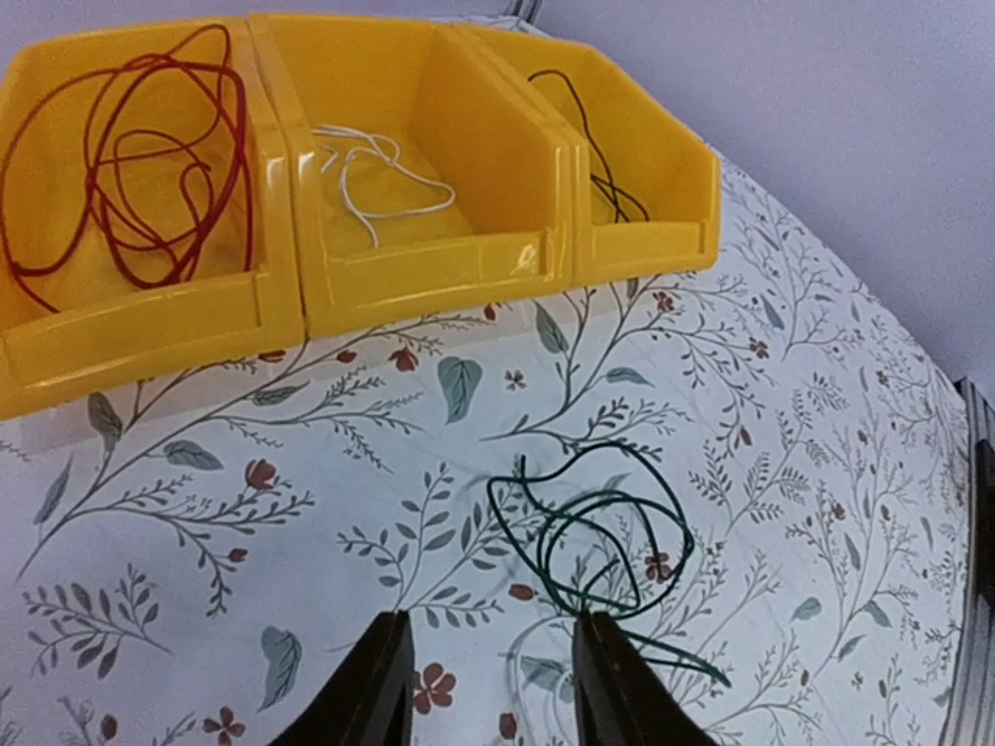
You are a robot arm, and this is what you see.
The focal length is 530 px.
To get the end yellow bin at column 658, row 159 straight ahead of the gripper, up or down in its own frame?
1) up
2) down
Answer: 1
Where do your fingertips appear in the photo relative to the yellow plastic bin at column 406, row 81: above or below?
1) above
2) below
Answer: 2
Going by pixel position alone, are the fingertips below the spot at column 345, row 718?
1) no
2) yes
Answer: 1
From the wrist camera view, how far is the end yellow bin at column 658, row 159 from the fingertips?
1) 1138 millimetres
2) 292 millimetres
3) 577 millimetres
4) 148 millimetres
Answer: 2
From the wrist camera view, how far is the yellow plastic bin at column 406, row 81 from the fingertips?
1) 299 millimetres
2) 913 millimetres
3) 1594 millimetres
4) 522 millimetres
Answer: 1
